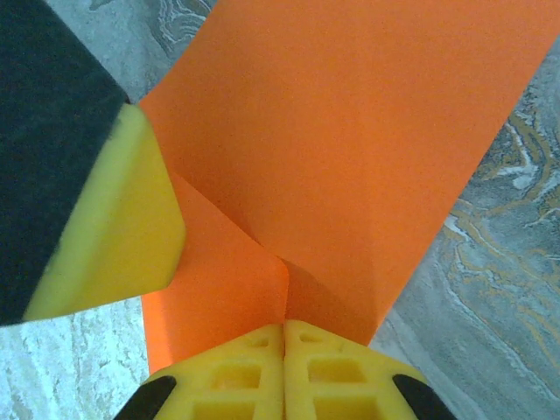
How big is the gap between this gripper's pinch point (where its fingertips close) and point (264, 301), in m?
0.012

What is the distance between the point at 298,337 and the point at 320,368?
0.011m

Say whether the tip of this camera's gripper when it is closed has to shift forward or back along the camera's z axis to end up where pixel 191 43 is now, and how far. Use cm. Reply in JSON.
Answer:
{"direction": "forward", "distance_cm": 2.3}

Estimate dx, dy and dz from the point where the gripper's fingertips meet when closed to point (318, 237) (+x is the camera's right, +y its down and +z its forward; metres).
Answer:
(0.009, -0.028, 0.004)

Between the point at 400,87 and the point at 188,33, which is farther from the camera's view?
the point at 188,33

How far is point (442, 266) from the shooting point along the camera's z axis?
0.301 ft

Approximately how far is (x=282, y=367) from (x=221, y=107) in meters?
0.080

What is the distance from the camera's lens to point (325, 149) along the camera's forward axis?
100 millimetres

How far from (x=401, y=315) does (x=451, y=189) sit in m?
0.037

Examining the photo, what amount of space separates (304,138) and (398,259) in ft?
0.144

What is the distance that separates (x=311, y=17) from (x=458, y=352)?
10.6 cm

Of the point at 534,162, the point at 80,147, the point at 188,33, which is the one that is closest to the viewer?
the point at 80,147

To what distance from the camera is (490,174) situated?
0.093m

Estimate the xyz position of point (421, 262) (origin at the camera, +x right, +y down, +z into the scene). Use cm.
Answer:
(3.8, 1.4, 9.3)

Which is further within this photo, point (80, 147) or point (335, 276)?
point (335, 276)

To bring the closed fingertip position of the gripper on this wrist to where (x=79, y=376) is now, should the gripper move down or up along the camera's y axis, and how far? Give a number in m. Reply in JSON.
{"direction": "down", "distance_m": 0.017}

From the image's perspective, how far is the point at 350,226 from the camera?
0.096m

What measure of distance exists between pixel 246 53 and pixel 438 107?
0.203 feet

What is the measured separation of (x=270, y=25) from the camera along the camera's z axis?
0.111 m

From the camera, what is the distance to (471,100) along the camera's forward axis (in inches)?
3.70

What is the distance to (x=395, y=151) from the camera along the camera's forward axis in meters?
0.095

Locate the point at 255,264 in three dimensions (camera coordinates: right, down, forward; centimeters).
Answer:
(-0.8, 1.6, 10.0)

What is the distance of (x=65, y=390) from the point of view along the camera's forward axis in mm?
107

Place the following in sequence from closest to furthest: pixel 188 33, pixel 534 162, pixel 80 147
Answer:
1. pixel 80 147
2. pixel 534 162
3. pixel 188 33

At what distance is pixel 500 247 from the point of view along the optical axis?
0.090m

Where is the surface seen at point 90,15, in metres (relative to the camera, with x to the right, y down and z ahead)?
(-0.072, -0.074, 0.128)

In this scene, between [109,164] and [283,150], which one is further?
[283,150]
